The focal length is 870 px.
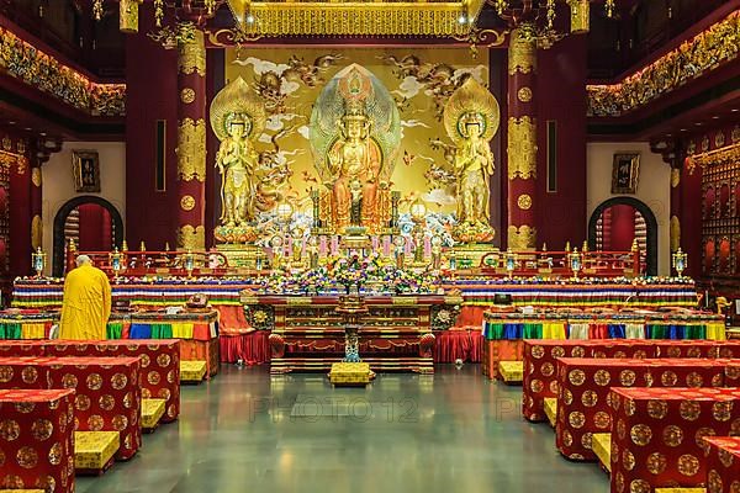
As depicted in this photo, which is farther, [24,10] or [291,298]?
[24,10]

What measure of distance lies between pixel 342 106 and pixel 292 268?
4138 millimetres

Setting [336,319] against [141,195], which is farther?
[141,195]

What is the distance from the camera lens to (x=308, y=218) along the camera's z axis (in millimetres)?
13078

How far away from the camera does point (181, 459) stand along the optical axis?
448 centimetres

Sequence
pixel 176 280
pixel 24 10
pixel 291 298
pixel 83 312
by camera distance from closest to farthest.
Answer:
1. pixel 83 312
2. pixel 291 298
3. pixel 176 280
4. pixel 24 10

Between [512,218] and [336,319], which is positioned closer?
[336,319]

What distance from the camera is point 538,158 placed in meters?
12.8

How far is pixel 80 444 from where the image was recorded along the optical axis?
13.8ft

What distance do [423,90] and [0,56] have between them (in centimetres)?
612

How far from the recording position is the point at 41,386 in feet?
13.6

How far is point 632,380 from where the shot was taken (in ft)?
13.7

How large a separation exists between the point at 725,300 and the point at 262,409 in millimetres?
6783

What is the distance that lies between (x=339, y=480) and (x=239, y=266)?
7.59 meters

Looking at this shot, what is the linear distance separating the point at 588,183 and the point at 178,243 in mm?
6421

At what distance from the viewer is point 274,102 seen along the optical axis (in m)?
13.4

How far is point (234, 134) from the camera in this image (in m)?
11.6

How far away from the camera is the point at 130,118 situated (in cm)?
1277

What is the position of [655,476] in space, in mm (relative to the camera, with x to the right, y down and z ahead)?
(1123, 905, 3422)

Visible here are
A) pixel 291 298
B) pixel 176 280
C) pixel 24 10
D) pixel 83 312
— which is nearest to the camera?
pixel 83 312

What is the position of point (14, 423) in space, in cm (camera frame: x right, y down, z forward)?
(-141, 70, 345)

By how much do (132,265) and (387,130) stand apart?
4.10m

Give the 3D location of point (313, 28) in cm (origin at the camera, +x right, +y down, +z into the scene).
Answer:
(-75, -292, 1169)
